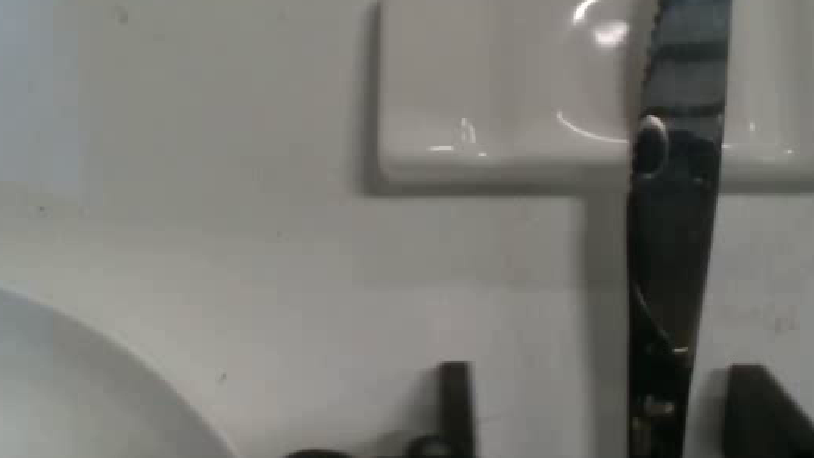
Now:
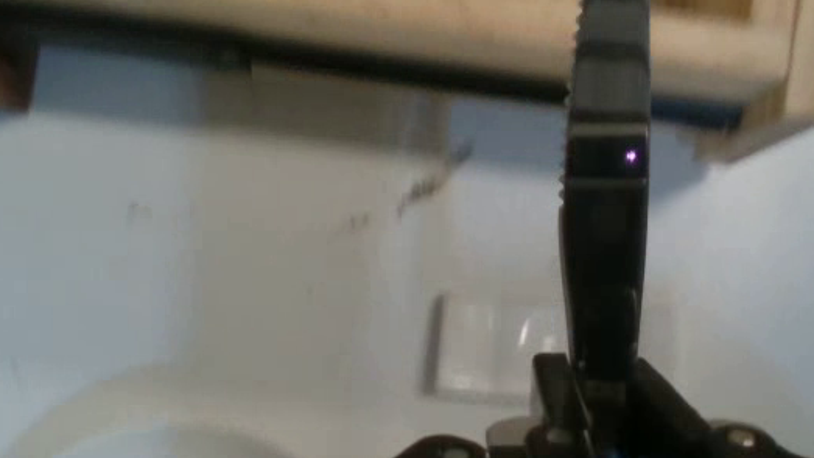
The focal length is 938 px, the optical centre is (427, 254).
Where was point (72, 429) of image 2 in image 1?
out of view
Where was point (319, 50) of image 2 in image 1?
out of view
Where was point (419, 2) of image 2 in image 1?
out of view
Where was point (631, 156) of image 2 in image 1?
moved
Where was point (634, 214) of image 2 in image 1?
moved
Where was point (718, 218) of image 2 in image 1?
out of view
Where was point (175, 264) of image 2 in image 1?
out of view
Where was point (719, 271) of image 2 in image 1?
out of view
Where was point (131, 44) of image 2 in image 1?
out of view
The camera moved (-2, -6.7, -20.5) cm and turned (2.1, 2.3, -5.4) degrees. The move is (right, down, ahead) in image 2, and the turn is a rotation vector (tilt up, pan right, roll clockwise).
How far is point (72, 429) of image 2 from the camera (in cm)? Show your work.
In image 1: out of view, so can't triangulate
Estimated depth ≈ 40.6 cm
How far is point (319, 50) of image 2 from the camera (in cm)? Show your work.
In image 1: out of view, so can't triangulate
Estimated depth ≈ 33.8 cm
